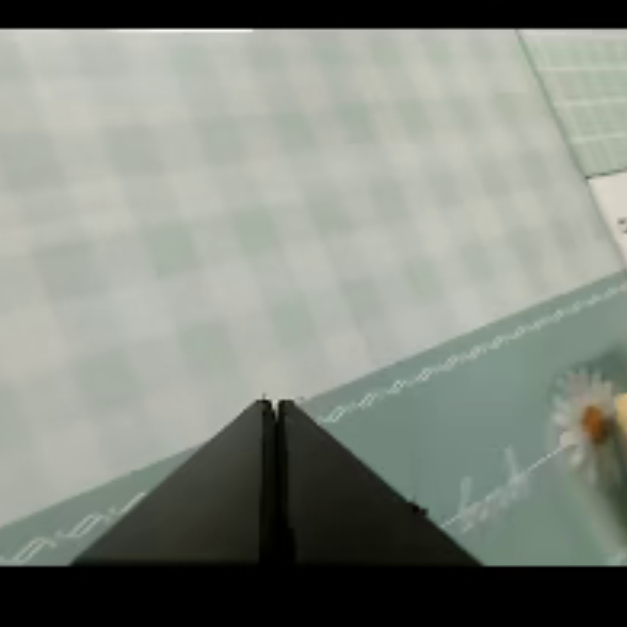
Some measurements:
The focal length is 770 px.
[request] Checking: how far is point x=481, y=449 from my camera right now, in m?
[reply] 0.648
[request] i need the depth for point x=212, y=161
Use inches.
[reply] 22.7
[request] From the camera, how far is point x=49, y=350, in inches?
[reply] 18.2
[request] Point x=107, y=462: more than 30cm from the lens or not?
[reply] yes
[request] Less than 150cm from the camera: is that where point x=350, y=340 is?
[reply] yes
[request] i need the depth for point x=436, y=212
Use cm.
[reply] 70.7
